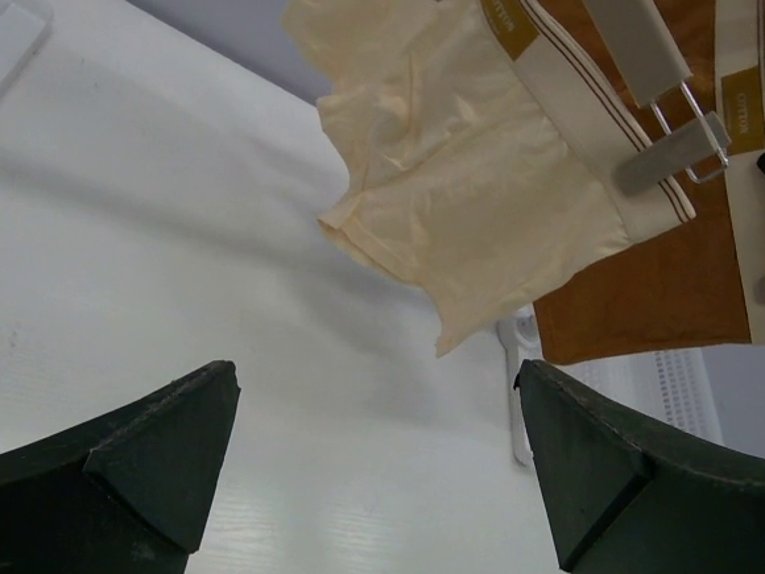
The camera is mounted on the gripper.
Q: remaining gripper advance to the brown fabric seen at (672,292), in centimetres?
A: ~19.2 centimetres
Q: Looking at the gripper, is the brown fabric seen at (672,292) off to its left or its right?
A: right
